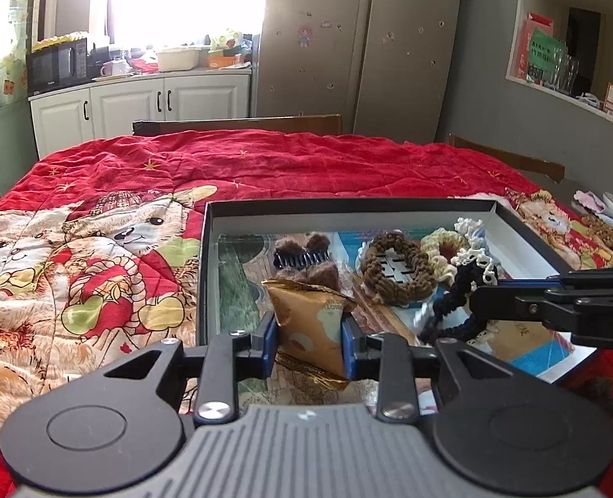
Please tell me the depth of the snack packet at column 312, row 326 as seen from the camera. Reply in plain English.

I'd estimate 137 millimetres.

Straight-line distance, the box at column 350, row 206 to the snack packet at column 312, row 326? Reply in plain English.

Roughly 164 millimetres.

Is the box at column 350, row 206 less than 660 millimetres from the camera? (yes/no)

Yes.

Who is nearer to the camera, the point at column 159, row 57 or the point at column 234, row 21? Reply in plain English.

The point at column 159, row 57 is nearer.

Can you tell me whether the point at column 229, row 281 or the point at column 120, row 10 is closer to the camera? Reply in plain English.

The closer one is the point at column 229, row 281.

